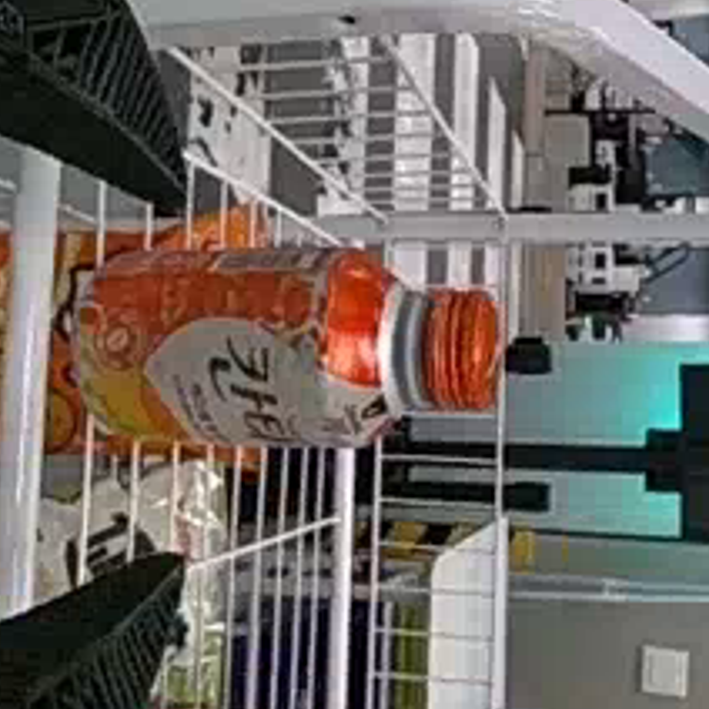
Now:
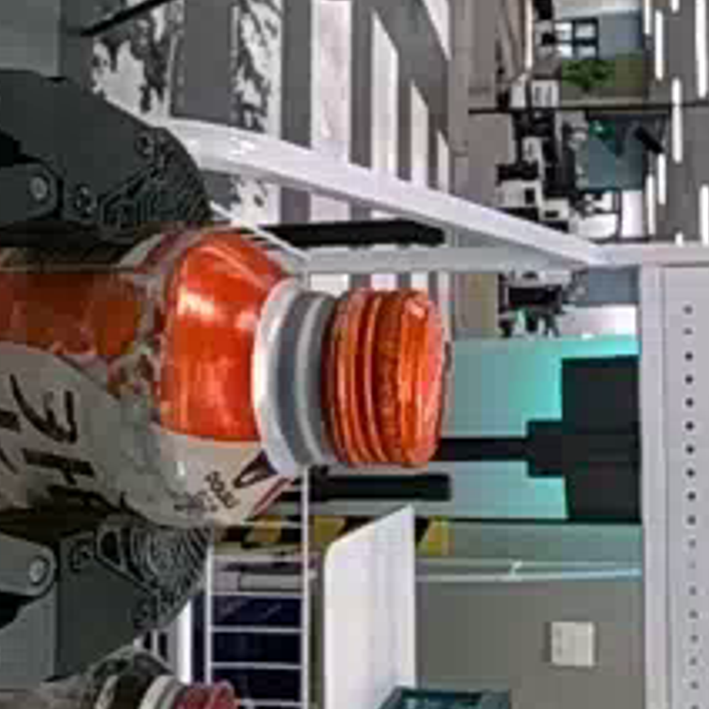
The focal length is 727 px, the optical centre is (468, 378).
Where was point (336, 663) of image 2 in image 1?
[439, 688]
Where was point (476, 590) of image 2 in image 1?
[563, 607]
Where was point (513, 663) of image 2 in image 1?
[601, 689]
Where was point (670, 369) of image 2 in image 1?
out of view
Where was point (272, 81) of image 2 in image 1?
[360, 75]
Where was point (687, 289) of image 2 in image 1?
out of view
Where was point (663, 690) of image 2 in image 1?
out of view
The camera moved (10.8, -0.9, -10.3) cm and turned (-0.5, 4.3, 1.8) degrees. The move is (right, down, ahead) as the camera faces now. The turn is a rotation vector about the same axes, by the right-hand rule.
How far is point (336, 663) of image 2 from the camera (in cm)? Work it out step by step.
Match in image 1: (439, 688)
Lens distortion: small
With the camera's turn undone = (439, 688) rotated by (0.5, -4.3, -1.8) degrees = (394, 684)
Shift in x = 394 - 336 = 58 px
Pixels from centre = 394 - 468 = -74 px
Depth = (focal length × move right - pixels from centre × move ahead) / shift = (727 × 10.8 - (-74) × (-10.3)) / 58 = (7851.6 - 762.2) / 58 = 7089.4 / 58 = 122.2 cm
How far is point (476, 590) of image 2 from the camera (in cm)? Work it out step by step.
Match in image 1: (563, 607)
Lens distortion: small
With the camera's turn undone = (563, 607) rotated by (0.5, -4.3, -1.8) degrees = (515, 596)
Shift in x = 515 - 476 = 39 px
Pixels from centre = 515 - 468 = 47 px
Depth = (focal length × move right - pixels from centre × move ahead) / shift = (727 × 10.8 - 47 × (-10.3)) / 39 = (7851.6 - (-484.1)) / 39 = 8335.7 / 39 = 213.7 cm
